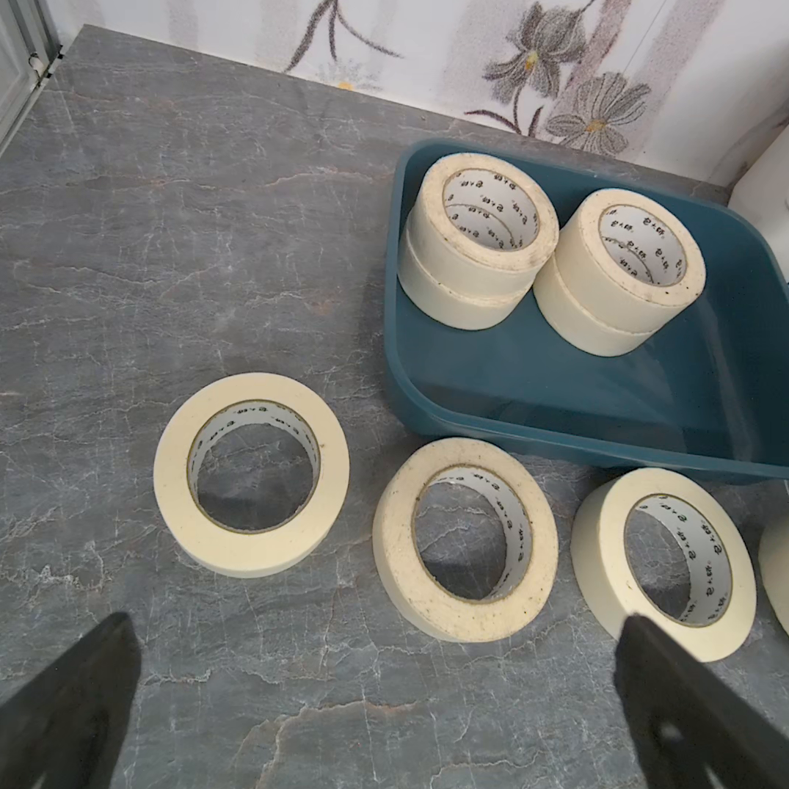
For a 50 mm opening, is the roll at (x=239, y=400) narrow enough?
No
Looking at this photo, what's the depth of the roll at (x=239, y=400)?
I'd estimate 12.5 in.
